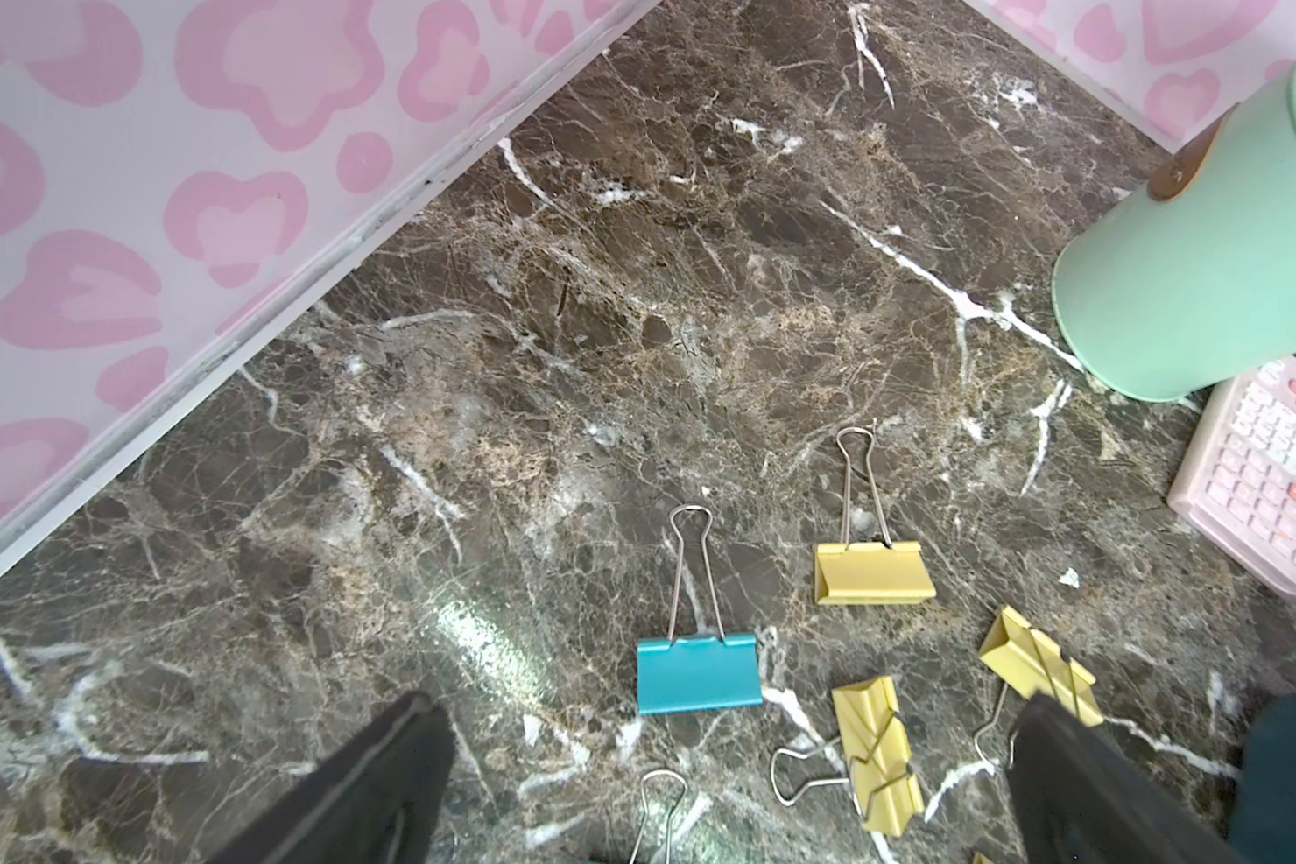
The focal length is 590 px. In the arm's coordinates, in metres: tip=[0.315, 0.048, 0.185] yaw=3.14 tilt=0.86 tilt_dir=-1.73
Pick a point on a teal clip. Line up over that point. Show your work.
Teal clip: pixel (695, 670)
Going straight down, the gripper lands at: (658, 671)
Offset right in the picture ≈ 0.015 m
Offset up in the picture ≈ 0.001 m
Picture right, in the arm's axes = (cos(yaw), sin(yaw)) = (cos(3.14), sin(3.14)) = (-1.000, 0.002)
Picture up, in the arm's axes = (-sin(yaw), cos(yaw)) = (-0.002, -1.000)
Move = offset right · picture right + offset up · picture up = 0.015 · (-1.000, 0.002) + 0.001 · (-0.002, -1.000) = (-0.015, -0.001) m
New position = tip + move = (0.315, 0.048) + (-0.015, -0.001) = (0.300, 0.047) m
Length of the move = √((-0.015)² + (-0.001)²) = 0.015 m
Lined up to begin with (within 0.02 m)? 0.015 < 0.02, so yes
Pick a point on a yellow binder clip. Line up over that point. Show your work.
Yellow binder clip: pixel (870, 572)
Going straight down, the gripper lands at: (658, 671)
Offset right in the picture ≈ 0.094 m
Offset up in the picture ≈ 0.037 m
Picture right, in the arm's axes = (cos(yaw), sin(yaw)) = (cos(3.14), sin(3.14)) = (-1.000, 0.002)
Picture up, in the arm's axes = (-sin(yaw), cos(yaw)) = (-0.002, -1.000)
Move = offset right · picture right + offset up · picture up = 0.094 · (-1.000, 0.002) + 0.037 · (-0.002, -1.000) = (-0.094, -0.037) m
New position = tip + move = (0.315, 0.048) + (-0.094, -0.037) = (0.221, 0.011) m
Length of the move = √((-0.094)² + (-0.037)²) = 0.101 m
Lined up to begin with (within 0.02 m)? 0.101 ≥ 0.02, so no
